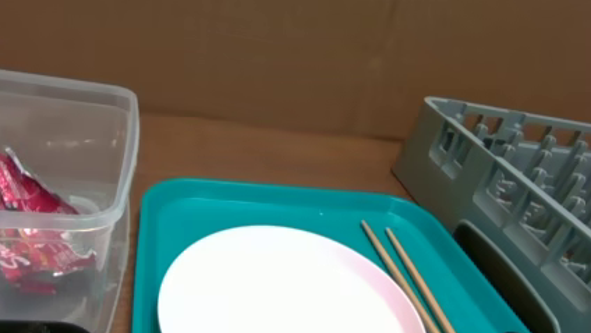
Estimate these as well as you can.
From the camera, how far is the point at 147,180, in inches? Leave out the unit. 17.6
Find the depth of the point at 329,107. (in inches) Leave out the unit. 25.7
Tell me the distance between the camera and the point at 184,188. (in inches) Leave out the unit. 16.7
What depth would a depth sensor at the camera report for the point at 59,332, in inches? Leave out the unit. 8.9
Could you check if the point at 11,291 is closer to the camera than 6.5 in? nope
So which is further, the point at 516,251 or the point at 240,22? point at 240,22
